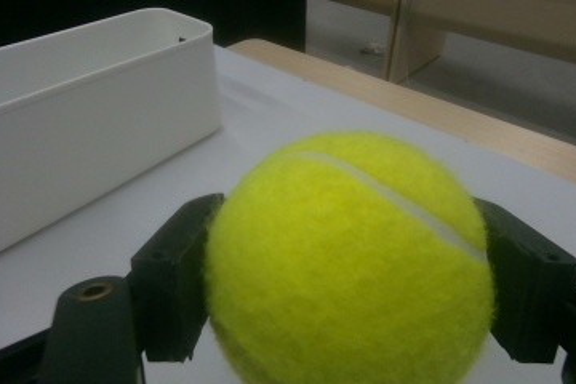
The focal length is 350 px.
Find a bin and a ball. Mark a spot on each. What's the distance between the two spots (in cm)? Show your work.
Bin: pixel (88, 104), depth ≈ 23.5 cm
Ball: pixel (352, 264), depth ≈ 6.2 cm
Offset across the image ≈ 17.2 cm
Depth offset = 23.5 − 6.2 = 17.3 cm
Total distance = √(offset across the image² + depth offset²) = √(17.2² + 17.3²) = 24.4 cm
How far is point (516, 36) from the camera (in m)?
1.34
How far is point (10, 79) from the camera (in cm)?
26.6
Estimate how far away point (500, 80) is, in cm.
185.4
